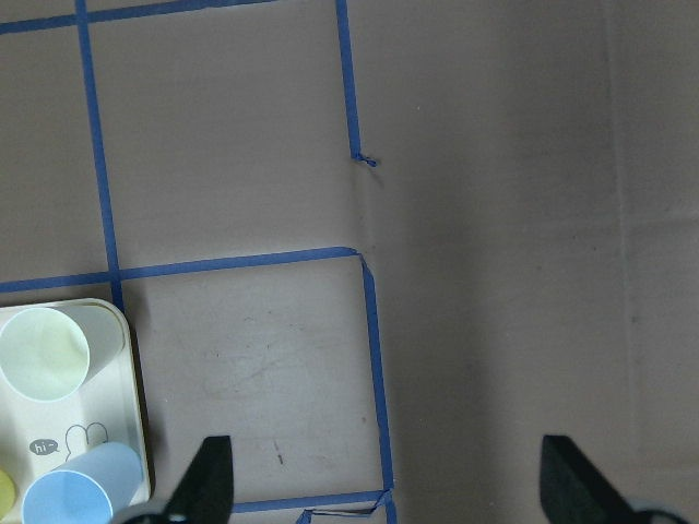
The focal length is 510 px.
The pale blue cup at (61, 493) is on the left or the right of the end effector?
It's left for the pale blue cup at (61, 493).
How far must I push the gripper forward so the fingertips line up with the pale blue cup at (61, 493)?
About 274 mm.
